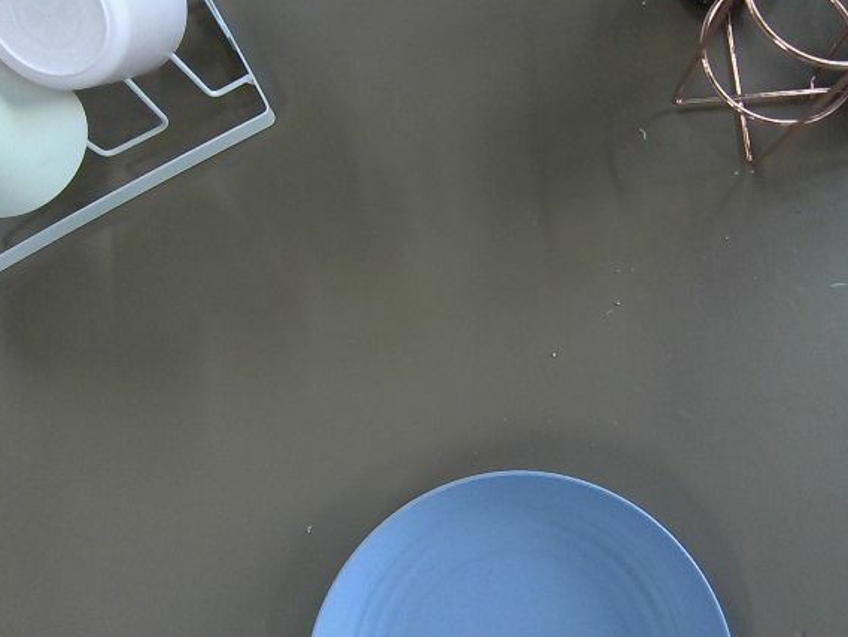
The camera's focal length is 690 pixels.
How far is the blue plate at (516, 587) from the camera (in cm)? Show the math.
Physical span ~ 20.0 cm
Edges: (333, 587), (708, 587)
Span in pixels = 708 - 333 = 375 px
Distance = focal length * physical span / span in pixels = 690 * 20.0 / 375 = 36.8 cm
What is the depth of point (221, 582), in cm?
38.9
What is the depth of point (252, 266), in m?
0.41
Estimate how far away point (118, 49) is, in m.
0.29
